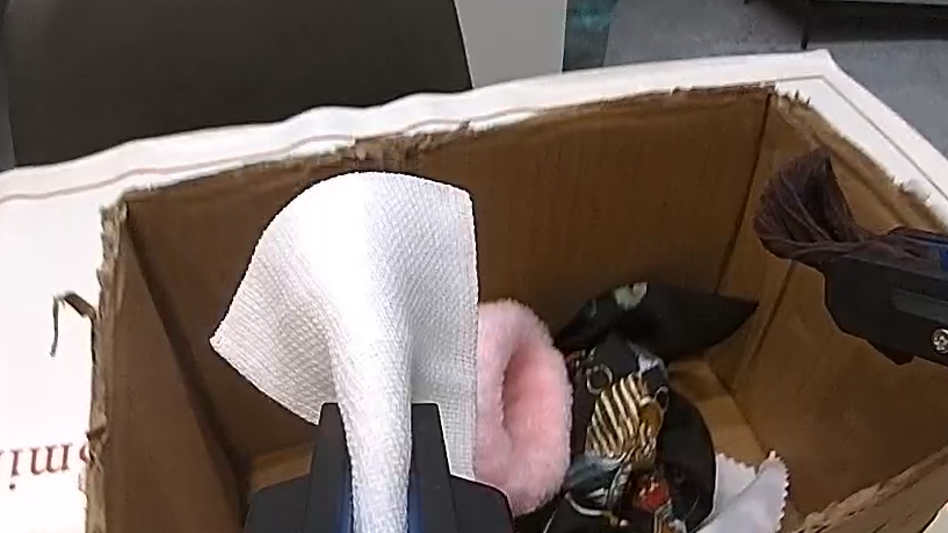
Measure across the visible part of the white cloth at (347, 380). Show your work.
Physical span ≈ 4.6 cm
Endpoints: (248, 379), (475, 383)
Apparent span = √((475 - 248)² + (383 - 379)²) = 227 px
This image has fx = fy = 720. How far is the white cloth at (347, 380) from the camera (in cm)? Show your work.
Depth = focal length · physical span / apparent span = 720 · 4.6 / 227 = 14.6 cm
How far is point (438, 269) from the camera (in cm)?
15.1
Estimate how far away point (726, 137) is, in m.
0.236
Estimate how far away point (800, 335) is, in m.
0.241
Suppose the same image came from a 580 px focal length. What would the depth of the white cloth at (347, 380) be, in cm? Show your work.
Depth = focal length · physical span / apparent span = 580 · 4.6 / 227 = 11.8 cm
